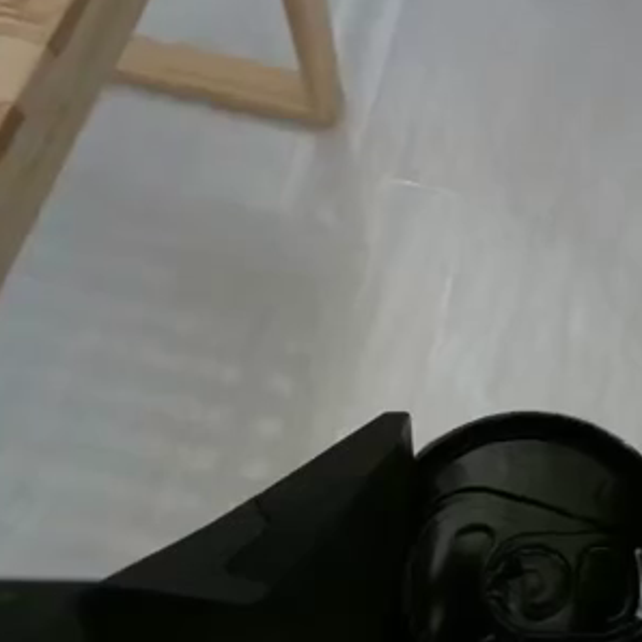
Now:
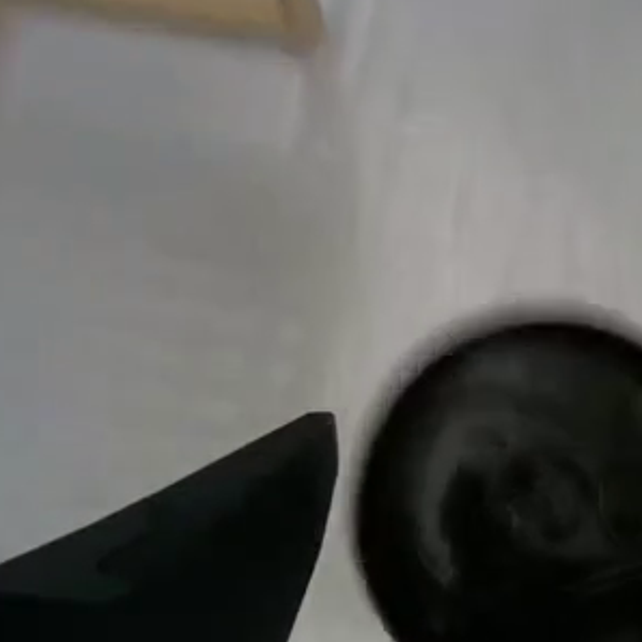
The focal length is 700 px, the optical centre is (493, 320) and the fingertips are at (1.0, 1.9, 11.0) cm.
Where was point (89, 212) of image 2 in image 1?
[106, 265]
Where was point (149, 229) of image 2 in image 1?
[161, 284]
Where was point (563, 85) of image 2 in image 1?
[562, 166]
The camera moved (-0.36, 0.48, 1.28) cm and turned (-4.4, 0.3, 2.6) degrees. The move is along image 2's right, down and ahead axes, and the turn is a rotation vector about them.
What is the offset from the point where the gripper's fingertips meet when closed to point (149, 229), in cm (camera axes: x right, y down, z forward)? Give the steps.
Match in image 1: (161, 284)
Lens distortion: small
With the camera's turn undone = (161, 284) rotated by (4.4, -0.3, -2.6) degrees = (152, 245)
Disparity in y = 245 - 229 = 16 px
Pixels from centre = 245 - 320 = -75 px
Depth = (focal length · move down - pixels from centre · move ahead) / disparity = (700 · 0.48 - (-75) · 1.28) / 16 = (336 - (-96)) / 16 = 432 / 16 = 27.0 cm
Right of the camera = (x - centre x) · depth / focal length = (149 - 493) · 27.0 / 700 = -13.3 cm
Down from the camera = (y - centre y) · depth / focal length = (229 - 320) · 27.0 / 700 = -3.5 cm
Offset = (right, down, depth) - fingertips = (-13.3, -3.5, 27.0) - (1.0, 1.9, 11.0) = (-14.3, -5.4, 16.0) cm
Would the fingertips close on that exact spot? no
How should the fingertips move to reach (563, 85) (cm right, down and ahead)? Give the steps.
Match in image 1: (562, 166)
Lens distortion: small
With the camera's turn undone = (562, 166) rotated by (4.4, -0.3, -2.6) degrees = (551, 106)
Disparity in y = 106 - 85 = 21 px
Pixels from centre = 106 - 320 = -214 px
Depth = (focal length · move down - pixels from centre · move ahead) / disparity = (700 · 0.48 - (-214) · 1.28) / 21 = (336 - (-273.92)) / 21 = 609.92 / 21 = 29.0 cm
Right of the camera = (x - centre x) · depth / focal length = (563 - 493) · 29.0 / 700 = 2.9 cm
Down from the camera = (y - centre y) · depth / focal length = (85 - 320) · 29.0 / 700 = -9.7 cm
Offset = (right, down, depth) - fingertips = (2.9, -9.7, 29.0) - (1.0, 1.9, 11.0) = (1.9, -11.6, 18.0) cm
Would the fingertips close on that exact spot? no
